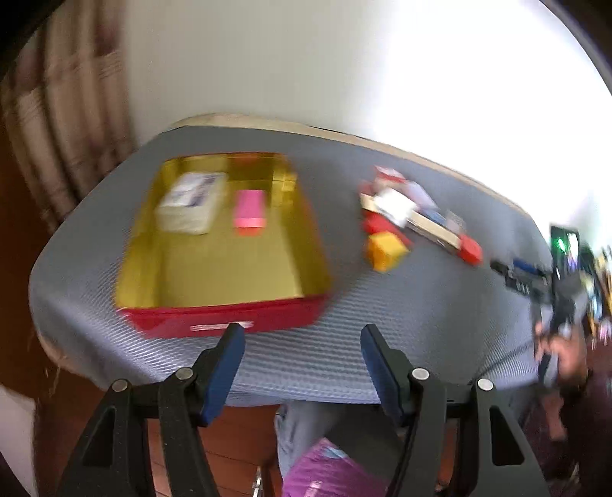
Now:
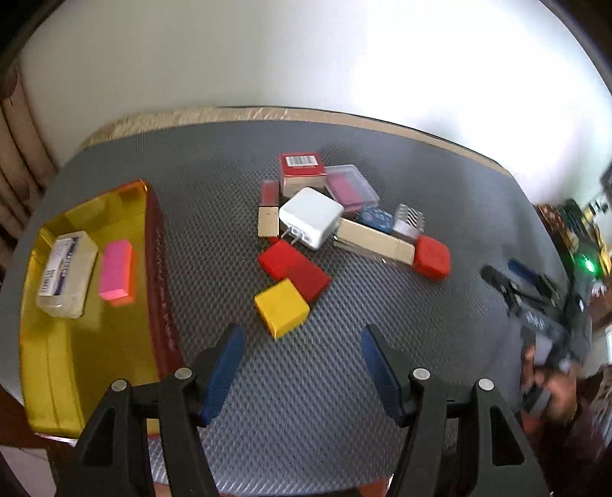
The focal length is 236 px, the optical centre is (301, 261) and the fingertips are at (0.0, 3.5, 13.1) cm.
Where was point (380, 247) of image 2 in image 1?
[439, 234]
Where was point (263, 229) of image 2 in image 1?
[365, 206]
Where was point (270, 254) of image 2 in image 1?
[372, 220]
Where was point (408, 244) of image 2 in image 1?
[455, 236]
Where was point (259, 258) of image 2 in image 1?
[363, 223]
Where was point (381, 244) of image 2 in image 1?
[439, 232]
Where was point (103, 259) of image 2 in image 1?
[236, 199]
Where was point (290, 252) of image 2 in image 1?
[385, 222]
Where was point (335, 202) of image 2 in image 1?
[410, 200]
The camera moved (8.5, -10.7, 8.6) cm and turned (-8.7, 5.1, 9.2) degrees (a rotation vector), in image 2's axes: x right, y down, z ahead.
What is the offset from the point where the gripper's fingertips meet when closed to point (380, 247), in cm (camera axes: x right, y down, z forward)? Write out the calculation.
In image 1: (439, 234)
Lens distortion: too large to triangulate
Depth: about 22.8 cm
Right of the camera: about 8.0 cm
Down from the camera: about -1.4 cm
Offset = (right, down, depth) - fingertips = (8.0, -1.4, 22.8) - (0.0, 3.5, 13.1) = (8.0, -4.9, 9.7) cm
Between the fingers? no
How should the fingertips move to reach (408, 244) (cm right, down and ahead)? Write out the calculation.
In image 1: (455, 236)
Lens distortion: too large to triangulate
Depth: about 23.0 cm
Right of the camera: about 11.3 cm
Down from the camera: about -1.8 cm
Offset = (right, down, depth) - fingertips = (11.3, -1.8, 23.0) - (0.0, 3.5, 13.1) = (11.3, -5.3, 9.9) cm
Between the fingers? no
